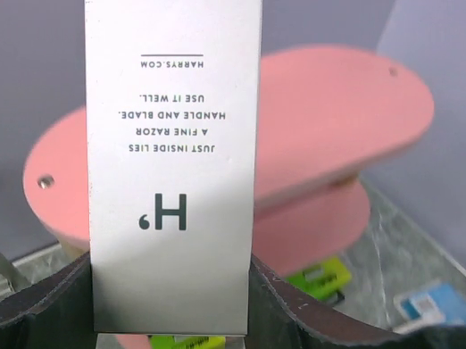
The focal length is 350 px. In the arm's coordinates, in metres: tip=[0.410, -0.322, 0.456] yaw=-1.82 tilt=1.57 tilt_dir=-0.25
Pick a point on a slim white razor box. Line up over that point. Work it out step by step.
Slim white razor box: at (172, 63)
Where the gripper would land: (174, 257)
Error right in the picture ≈ 0.002 m
Error up in the picture ≈ 0.027 m
Picture right, in the arm's axes = (cos(yaw), sin(yaw)) = (cos(-1.82), sin(-1.82)) = (-0.247, -0.969)
Picture up, in the arm's axes = (-sin(yaw), cos(yaw)) = (0.969, -0.247)
Move = error right × picture right + error up × picture up = 0.002 × (-0.247, -0.969) + 0.027 × (0.969, -0.247) = (0.026, -0.009) m
New position = tip + move = (0.410, -0.322) + (0.026, -0.009) = (0.436, -0.331) m
Length of the move = √(0.026² + (-0.009)²) = 0.028 m
Already lined up (within 0.02 m)? 0.028 ≥ 0.02, so no
